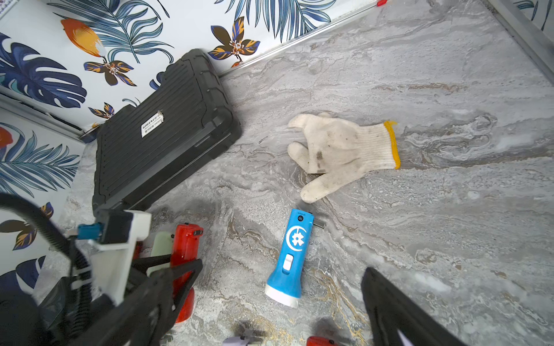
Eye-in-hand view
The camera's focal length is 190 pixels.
Is the gap between the fingertips and the white work glove at <349, 149> smaller than 10 cm? (Y/N)
N.
